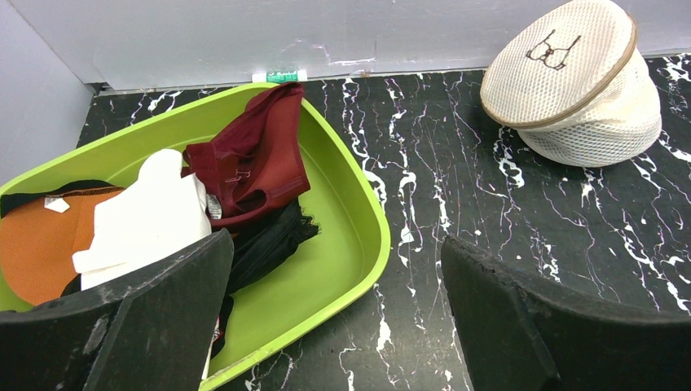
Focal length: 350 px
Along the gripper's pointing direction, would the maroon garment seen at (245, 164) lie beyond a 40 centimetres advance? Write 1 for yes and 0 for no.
0
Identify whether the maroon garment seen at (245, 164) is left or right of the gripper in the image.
Left, I think.
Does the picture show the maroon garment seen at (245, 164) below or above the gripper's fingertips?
The maroon garment seen at (245, 164) appears above the gripper's fingertips in the picture.
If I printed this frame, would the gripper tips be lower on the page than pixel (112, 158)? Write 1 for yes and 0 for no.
1.
